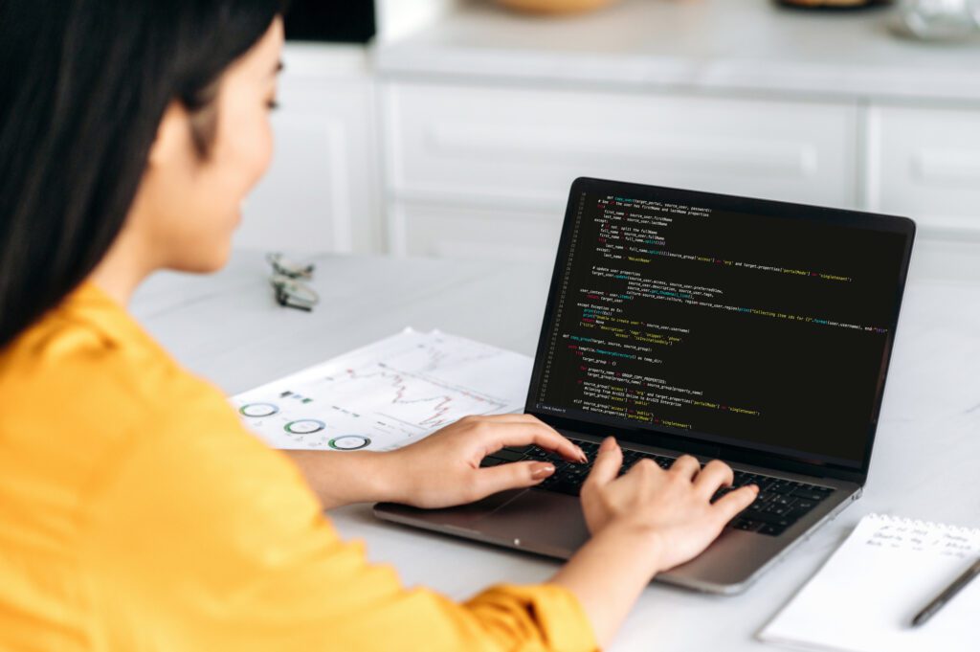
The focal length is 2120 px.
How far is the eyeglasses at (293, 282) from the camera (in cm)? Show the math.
Opposite edges: (282, 254), (282, 306)
Physical span ≈ 5.5 cm
Span in pixels = 306 − 254 = 52 px
Depth = focal length × physical span ÷ span in pixels = 2120 × 5.5 ÷ 52 = 224.2 cm
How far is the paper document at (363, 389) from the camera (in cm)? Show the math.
Opposite edges: (258, 436), (525, 355)
Physical span ≈ 25.6 cm
Span in pixels = √((525 − 258)² + (436 − 355)²) = 279 px
Depth = focal length × physical span ÷ span in pixels = 2120 × 25.6 ÷ 279 = 194.5 cm
